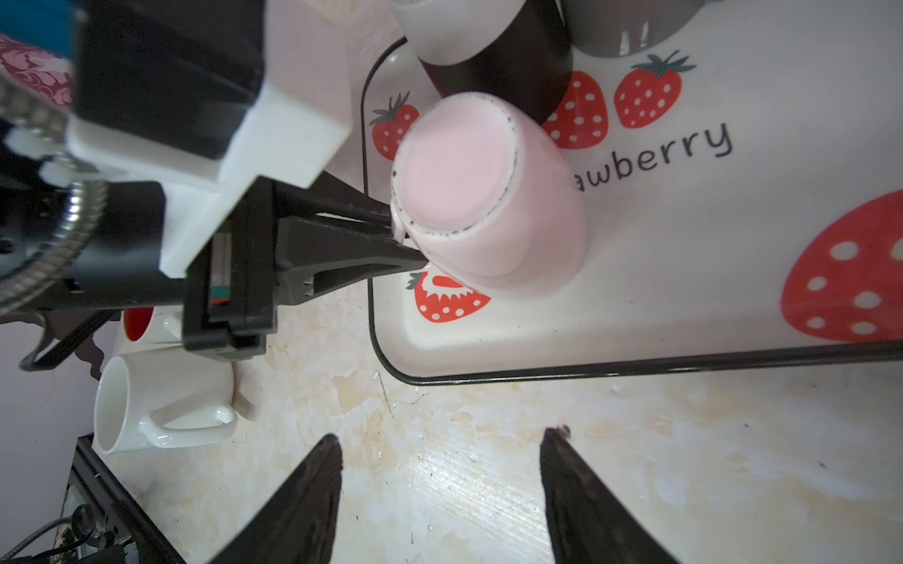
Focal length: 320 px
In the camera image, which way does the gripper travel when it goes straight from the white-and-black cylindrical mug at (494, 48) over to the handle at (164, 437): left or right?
left
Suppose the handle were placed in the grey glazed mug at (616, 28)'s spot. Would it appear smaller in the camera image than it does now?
no
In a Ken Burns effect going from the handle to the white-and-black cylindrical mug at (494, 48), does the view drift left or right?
right
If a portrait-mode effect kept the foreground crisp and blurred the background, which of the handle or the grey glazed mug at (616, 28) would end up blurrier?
the handle
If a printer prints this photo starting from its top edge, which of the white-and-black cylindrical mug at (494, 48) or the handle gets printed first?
the white-and-black cylindrical mug
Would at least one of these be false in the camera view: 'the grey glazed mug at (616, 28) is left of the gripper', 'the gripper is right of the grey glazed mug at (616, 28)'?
yes
